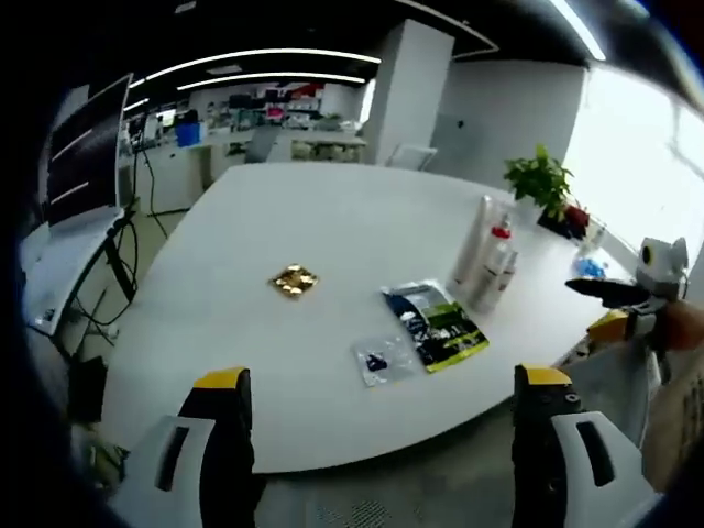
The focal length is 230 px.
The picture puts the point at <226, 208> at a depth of 52 cm.
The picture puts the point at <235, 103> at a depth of 324 cm.
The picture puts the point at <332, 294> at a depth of 35 cm.
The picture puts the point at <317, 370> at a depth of 24 cm.
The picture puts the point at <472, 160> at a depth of 266 cm.
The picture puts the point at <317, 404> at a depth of 21 cm.
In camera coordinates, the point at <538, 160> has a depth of 81 cm.
